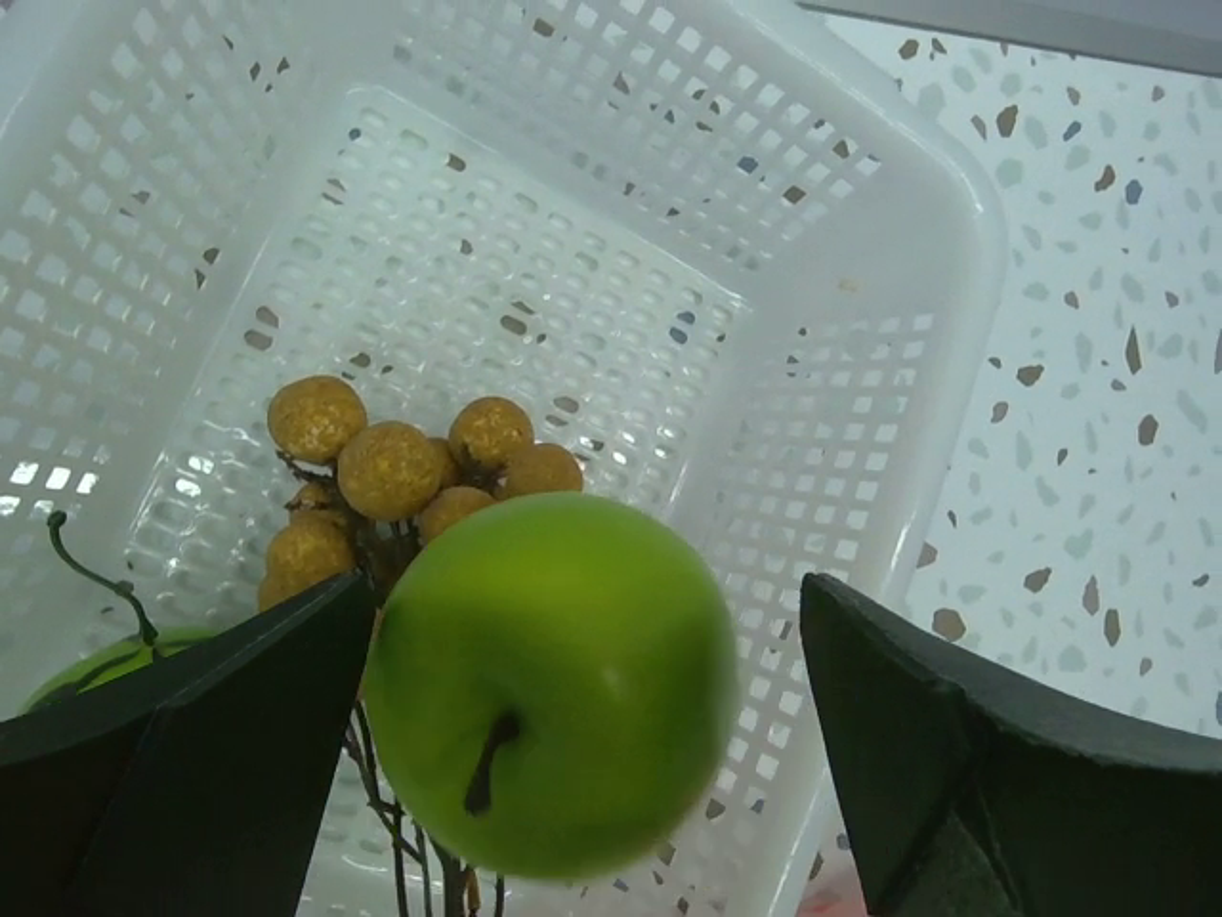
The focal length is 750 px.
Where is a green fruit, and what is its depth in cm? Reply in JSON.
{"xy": [128, 650], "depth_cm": 19.9}
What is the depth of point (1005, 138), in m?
0.387
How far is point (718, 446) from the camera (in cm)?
31.4
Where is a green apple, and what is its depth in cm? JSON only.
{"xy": [554, 686], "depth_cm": 12.1}
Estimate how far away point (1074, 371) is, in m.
0.398
